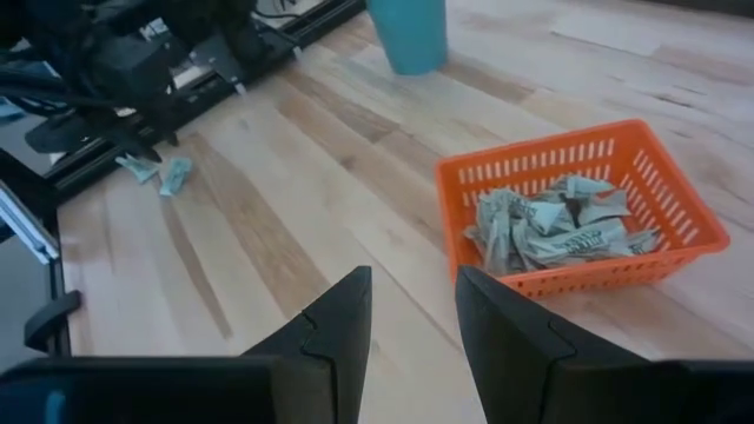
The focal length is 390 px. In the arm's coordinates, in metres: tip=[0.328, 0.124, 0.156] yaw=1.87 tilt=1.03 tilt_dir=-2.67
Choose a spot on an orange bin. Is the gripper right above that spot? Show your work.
Orange bin: pixel (614, 152)
Spot straight below the gripper: (468, 406)
Gap right in the image ≈ 0.137 m
Gap up in the image ≈ 0.167 m
Image right, in the arm's axes = (cos(yaw), sin(yaw)) = (cos(1.87), sin(1.87)) = (-0.295, 0.956)
Image up, in the arm's axes = (-sin(yaw), cos(yaw)) = (-0.956, -0.295)
Move = gap right * image right + gap up * image up = 0.137 * (-0.295, 0.956) + 0.167 * (-0.956, -0.295) = (-0.200, 0.082) m
Target = tip + move = (0.328, 0.124) + (-0.200, 0.082) = (0.128, 0.206) m
Length of the move = sqrt((-0.200)^2 + 0.082^2) = 0.216 m
Lined up (within 0.02 m)? 0.216 >= 0.02, so no
